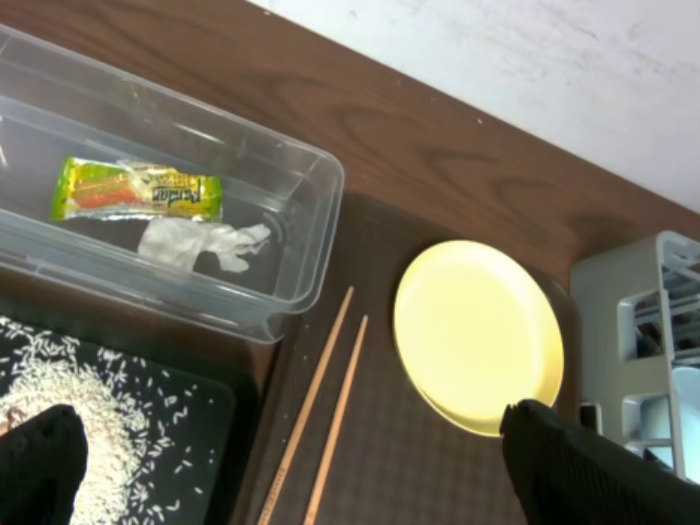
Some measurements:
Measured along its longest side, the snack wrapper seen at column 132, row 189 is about 13.1 cm.
